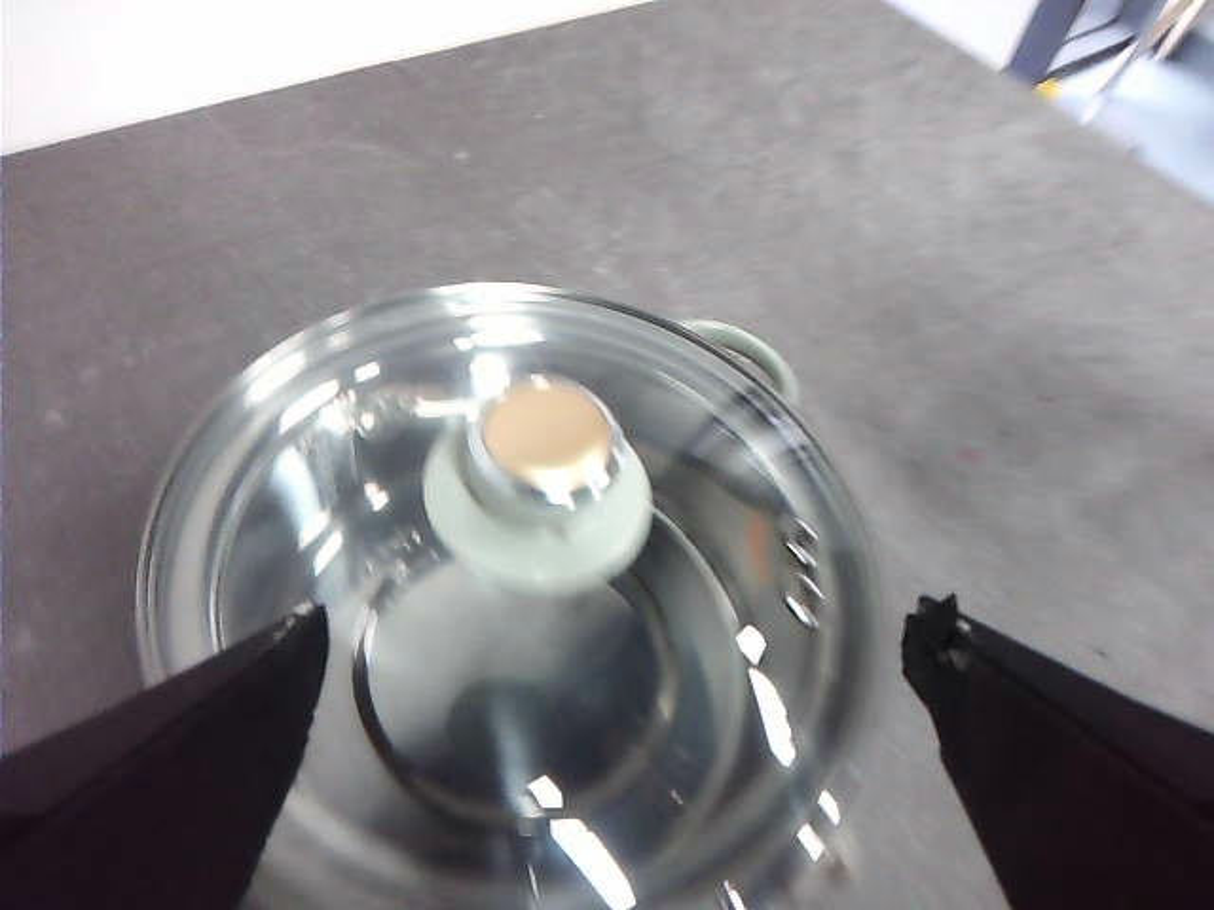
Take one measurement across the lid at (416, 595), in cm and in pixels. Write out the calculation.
True size ~ 24.5 cm
Opposite edges: (139, 594), (871, 598)
Apparent size = sqrt((871 - 139)**2 + (598 - 594)**2) = 732 px
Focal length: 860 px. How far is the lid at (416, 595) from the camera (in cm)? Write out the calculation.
Depth = focal length * true size / apparent size = 860 * 24.5 / 732 = 28.8 cm
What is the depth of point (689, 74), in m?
0.78
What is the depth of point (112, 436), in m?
0.47
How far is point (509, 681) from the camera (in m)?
0.39
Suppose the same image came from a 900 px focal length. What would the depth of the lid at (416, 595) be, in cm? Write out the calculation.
Depth = focal length * true size / apparent size = 900 * 24.5 / 732 = 30.1 cm
